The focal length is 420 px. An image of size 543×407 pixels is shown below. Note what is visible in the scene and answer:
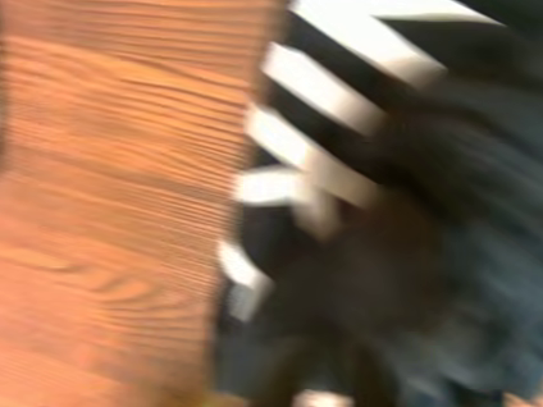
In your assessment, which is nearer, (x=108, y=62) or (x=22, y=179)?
(x=108, y=62)

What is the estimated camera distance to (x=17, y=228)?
1.125 ft

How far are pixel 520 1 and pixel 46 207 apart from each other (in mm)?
325

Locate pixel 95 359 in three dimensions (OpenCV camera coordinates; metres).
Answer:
(-0.153, 0.137, 0.385)

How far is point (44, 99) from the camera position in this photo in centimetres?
28.3

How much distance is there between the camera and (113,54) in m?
0.254

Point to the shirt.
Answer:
(492,197)

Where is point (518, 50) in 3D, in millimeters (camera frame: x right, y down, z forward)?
(112, -70, 176)

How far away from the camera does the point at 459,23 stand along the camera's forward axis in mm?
182

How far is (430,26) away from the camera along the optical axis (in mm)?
185

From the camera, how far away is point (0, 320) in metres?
0.403

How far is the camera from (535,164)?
168 mm

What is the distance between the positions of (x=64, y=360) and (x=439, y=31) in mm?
406

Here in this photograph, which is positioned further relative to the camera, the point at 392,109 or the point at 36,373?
the point at 36,373

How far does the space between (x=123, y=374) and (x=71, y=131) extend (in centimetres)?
21.9

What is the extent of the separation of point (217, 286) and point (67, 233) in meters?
0.120

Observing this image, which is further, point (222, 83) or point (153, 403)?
point (153, 403)

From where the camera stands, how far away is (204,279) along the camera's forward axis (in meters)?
0.305
